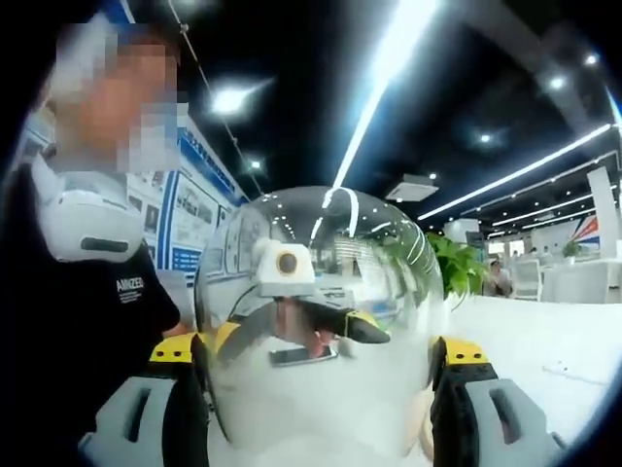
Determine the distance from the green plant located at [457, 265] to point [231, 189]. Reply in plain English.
From the green plant located at [457, 265] to point [231, 189] it is 3759 millimetres.
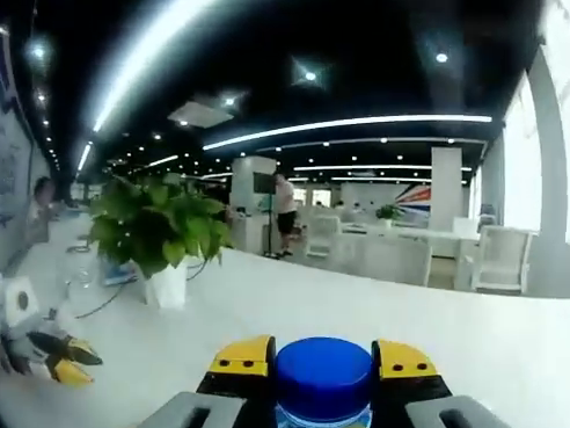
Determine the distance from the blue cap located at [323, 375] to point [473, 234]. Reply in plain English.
From the blue cap located at [323, 375] to point [473, 234] it is 3250 millimetres.
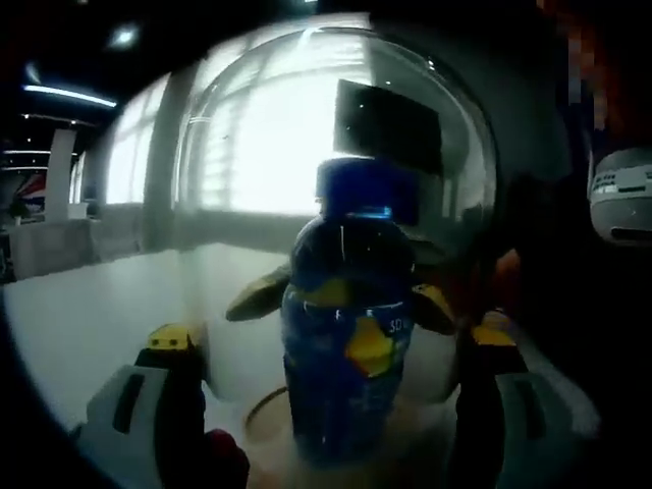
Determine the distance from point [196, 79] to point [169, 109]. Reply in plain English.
From point [196, 79] to point [169, 109] it is 421 millimetres.
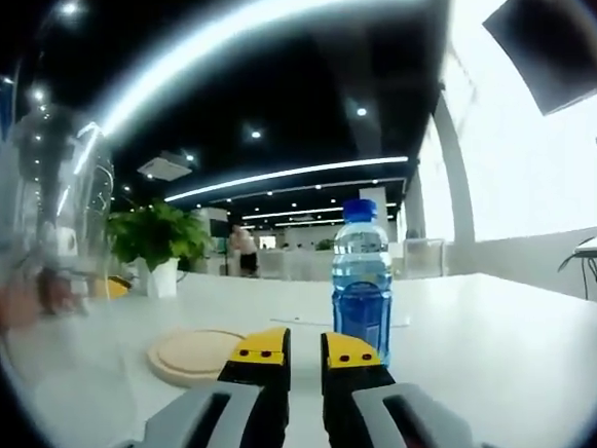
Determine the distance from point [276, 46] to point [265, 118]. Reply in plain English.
From point [276, 46] to point [265, 118] it is 1255 millimetres.
